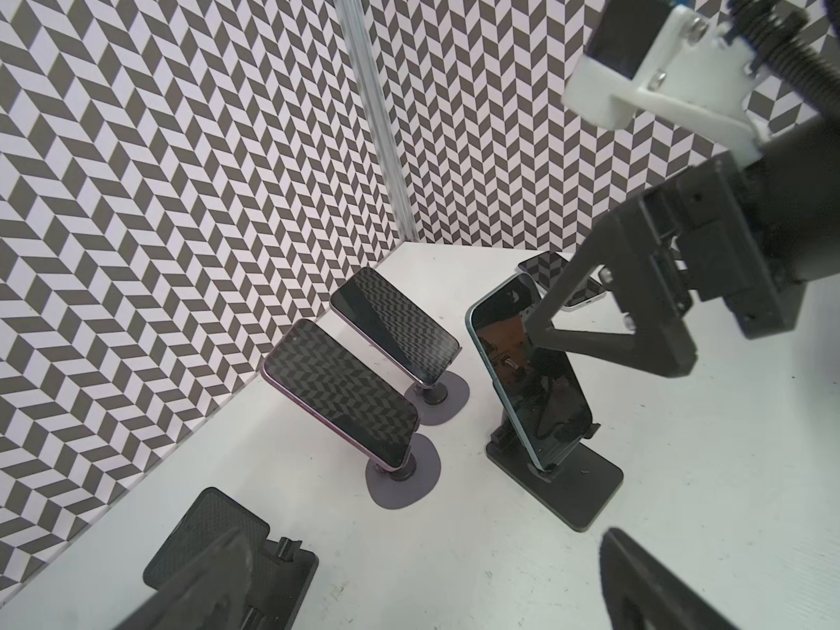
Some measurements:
> Is the gap between the fingertips and the blue-edged phone near (532, 373) smaller than 45 centimeters? (yes/no)
yes
> The black phone stand near (577, 489) sideways from the fingers: how far? Use a full sentence.
To line the gripper up with the black phone stand near (577, 489), it needs to move 14.7 centimeters to the right.
> Is the purple-edged phone near (311, 368) beyond where the jaws end up after a 9 centimeters advance along their pointing direction? (yes/no)
yes
> How far forward until the jaws are level with the black phone stand near (577, 489)? Use a full sentence.
The forward distance from the fingertips along the gripper's axis to the black phone stand near (577, 489) is 16.8 centimeters.
